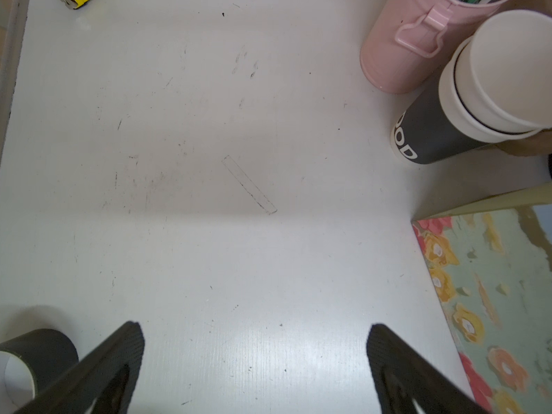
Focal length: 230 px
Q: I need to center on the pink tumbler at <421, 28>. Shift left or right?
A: right
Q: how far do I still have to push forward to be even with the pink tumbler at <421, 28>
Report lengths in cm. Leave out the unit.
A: 21
